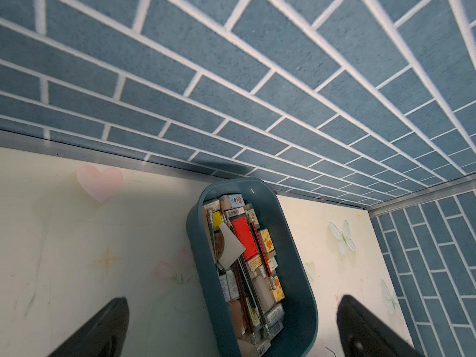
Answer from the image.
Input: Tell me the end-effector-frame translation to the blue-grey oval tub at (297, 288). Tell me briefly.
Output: Move 11.0 centimetres right, 23.1 centimetres down and 18.3 centimetres forward.
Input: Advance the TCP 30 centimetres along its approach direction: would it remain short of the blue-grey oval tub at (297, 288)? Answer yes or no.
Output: no
